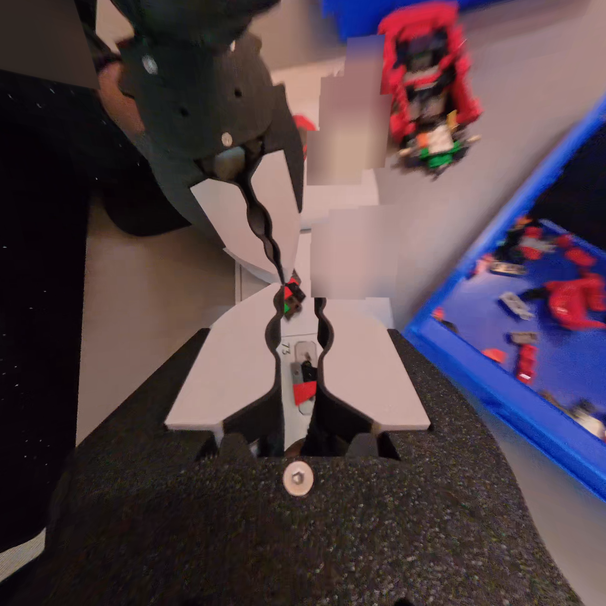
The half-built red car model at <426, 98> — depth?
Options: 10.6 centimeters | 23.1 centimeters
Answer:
23.1 centimeters
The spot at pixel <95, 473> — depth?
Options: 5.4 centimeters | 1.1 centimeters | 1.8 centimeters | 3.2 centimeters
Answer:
5.4 centimeters
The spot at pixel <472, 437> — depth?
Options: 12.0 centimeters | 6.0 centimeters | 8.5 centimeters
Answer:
6.0 centimeters
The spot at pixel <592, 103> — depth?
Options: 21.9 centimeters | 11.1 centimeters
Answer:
21.9 centimeters
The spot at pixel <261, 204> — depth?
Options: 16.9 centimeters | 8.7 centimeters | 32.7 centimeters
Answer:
16.9 centimeters
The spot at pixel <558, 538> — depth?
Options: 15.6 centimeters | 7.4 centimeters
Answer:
15.6 centimeters
